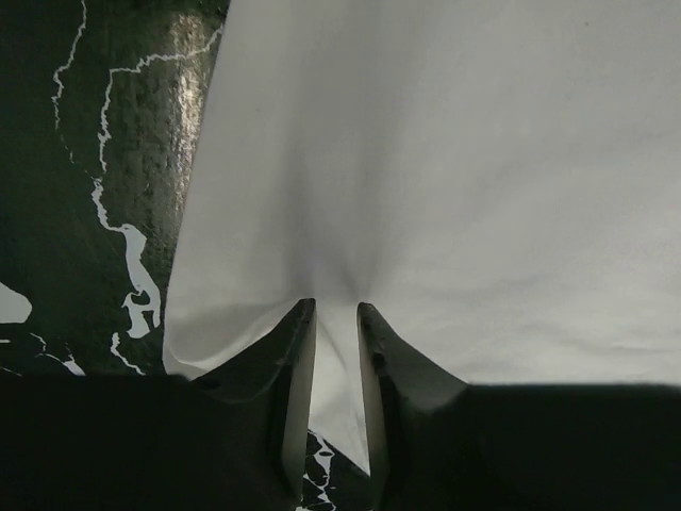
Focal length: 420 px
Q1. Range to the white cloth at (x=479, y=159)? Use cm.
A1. 13.0 cm

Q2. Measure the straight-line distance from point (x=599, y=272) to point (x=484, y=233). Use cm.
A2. 5.3 cm

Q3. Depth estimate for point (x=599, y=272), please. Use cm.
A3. 15.9 cm

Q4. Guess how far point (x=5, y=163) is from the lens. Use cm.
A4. 12.1 cm

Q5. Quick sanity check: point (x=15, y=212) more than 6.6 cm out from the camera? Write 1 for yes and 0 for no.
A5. 1

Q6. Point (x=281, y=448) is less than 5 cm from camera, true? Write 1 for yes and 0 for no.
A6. 0

